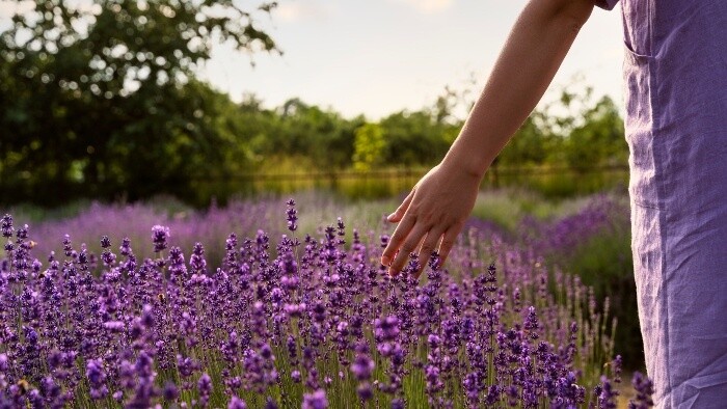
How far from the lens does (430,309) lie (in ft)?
7.87

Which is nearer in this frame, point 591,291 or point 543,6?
point 543,6

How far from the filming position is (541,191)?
17375 millimetres

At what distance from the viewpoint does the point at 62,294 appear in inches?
140

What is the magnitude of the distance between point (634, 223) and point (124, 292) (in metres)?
1.94

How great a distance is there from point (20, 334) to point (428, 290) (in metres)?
1.89

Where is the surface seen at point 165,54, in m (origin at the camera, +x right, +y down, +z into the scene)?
(-3.92, -2.98, 16.47)

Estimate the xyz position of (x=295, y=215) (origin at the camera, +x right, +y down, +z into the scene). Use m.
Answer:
(-0.22, 0.04, 2.69)

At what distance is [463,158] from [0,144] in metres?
16.8

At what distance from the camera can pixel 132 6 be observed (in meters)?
17.0

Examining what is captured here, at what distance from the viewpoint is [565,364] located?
3.78 metres

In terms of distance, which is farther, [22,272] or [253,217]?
[253,217]

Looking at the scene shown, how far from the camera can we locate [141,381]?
1.45m

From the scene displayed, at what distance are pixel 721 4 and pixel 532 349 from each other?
5.42ft

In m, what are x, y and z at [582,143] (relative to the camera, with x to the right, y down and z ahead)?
(5.69, -1.58, 21.59)

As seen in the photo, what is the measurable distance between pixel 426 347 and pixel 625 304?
3.91 meters

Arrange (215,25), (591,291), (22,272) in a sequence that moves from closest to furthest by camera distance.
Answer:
(22,272)
(591,291)
(215,25)

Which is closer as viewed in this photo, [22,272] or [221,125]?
[22,272]

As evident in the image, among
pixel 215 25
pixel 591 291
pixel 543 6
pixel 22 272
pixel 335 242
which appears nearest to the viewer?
pixel 543 6

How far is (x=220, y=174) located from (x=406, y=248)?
1638cm

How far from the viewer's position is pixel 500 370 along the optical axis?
117 inches

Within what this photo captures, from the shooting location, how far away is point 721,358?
1.73 m

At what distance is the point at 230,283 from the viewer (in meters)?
3.21
